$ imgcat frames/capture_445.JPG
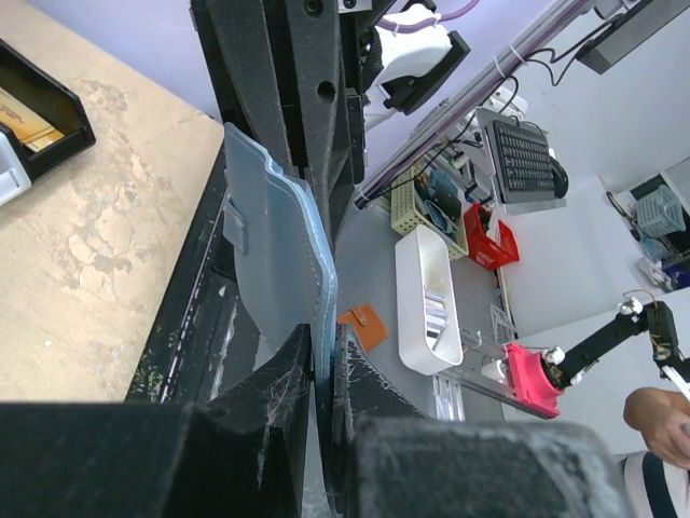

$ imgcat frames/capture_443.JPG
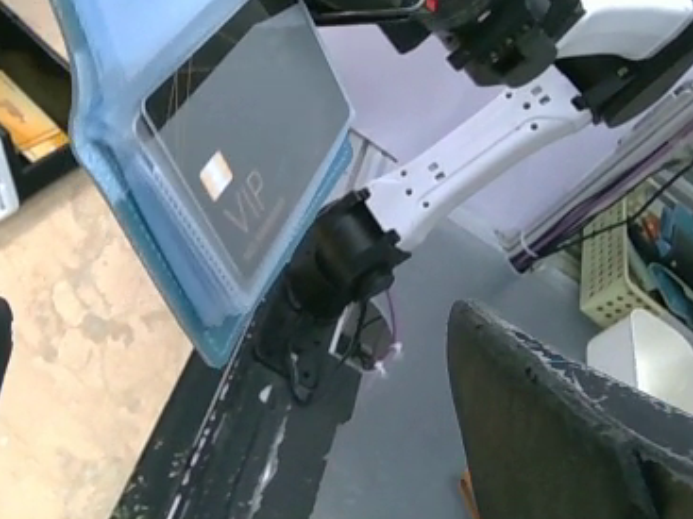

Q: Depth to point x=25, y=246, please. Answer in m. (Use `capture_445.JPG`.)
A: 0.497 m
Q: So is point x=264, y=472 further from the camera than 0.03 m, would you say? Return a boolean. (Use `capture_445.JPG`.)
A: true
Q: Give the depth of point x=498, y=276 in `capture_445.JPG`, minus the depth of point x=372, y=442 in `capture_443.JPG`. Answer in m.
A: 2.695 m
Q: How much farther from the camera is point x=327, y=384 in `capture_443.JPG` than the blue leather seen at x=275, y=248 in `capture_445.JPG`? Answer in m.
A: 0.554 m
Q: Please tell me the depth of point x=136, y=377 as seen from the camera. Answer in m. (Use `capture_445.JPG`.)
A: 0.508 m
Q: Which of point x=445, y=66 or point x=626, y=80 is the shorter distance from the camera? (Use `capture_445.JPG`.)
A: point x=445, y=66
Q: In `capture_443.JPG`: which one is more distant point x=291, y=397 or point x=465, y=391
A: point x=291, y=397
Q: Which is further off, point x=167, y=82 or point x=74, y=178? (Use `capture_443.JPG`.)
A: point x=74, y=178
